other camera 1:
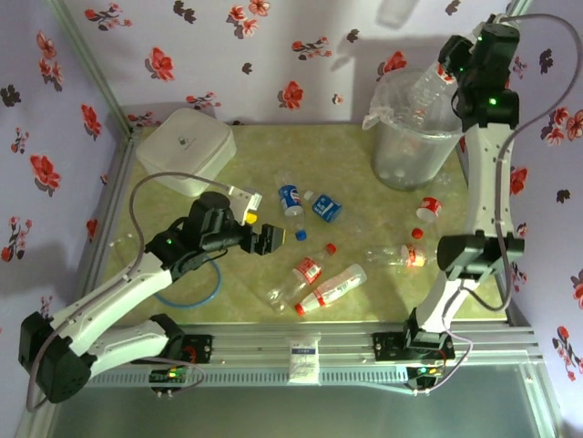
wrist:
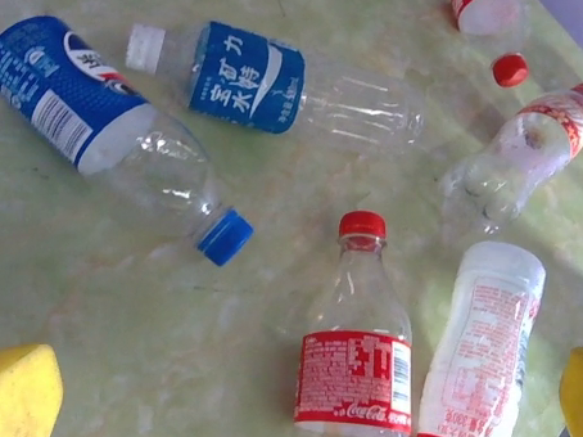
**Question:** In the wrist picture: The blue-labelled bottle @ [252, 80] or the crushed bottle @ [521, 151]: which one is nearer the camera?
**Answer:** blue-labelled bottle

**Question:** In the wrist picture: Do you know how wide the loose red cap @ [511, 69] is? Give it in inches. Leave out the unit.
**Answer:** 1.2

